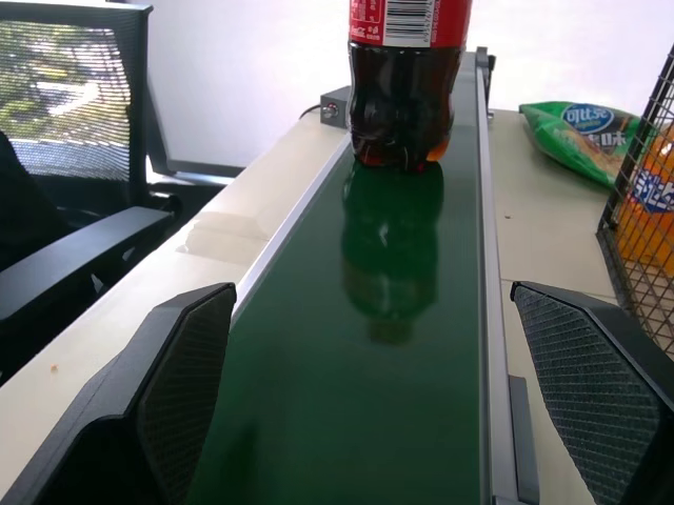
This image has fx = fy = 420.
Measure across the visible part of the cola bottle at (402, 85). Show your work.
Physical size ~ 5.1 cm
Opposite edges: (352, 85), (453, 85)
Apparent size = 453 - 352 = 101 px
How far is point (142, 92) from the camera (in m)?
0.65
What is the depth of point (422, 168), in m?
0.23
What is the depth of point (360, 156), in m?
0.23
